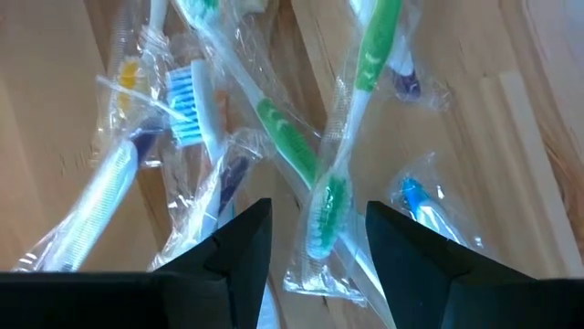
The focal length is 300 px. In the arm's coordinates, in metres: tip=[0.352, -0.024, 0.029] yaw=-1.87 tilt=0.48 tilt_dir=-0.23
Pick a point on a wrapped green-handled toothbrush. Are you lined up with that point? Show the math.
Wrapped green-handled toothbrush: pixel (334, 174)
Where the gripper would land: (321, 218)
Error right in the image ≈ 0.005 m
Error up in the image ≈ 0.016 m
Image right, in the arm's axes = (cos(yaw), sin(yaw)) = (cos(-1.87), sin(-1.87)) = (-0.295, -0.956)
Image up, in the arm's axes = (-sin(yaw), cos(yaw)) = (0.956, -0.295)
Move = error right × image right + error up × image up = 0.005 × (-0.295, -0.956) + 0.016 × (0.956, -0.295) = (0.014, -0.009) m
New position = tip + move = (0.352, -0.024) + (0.014, -0.009) = (0.366, -0.033) m
Distance to move = √(0.014² + (-0.009)²) = 0.017 m
Lined up (within 0.02 m)? 0.017 < 0.02, so yes
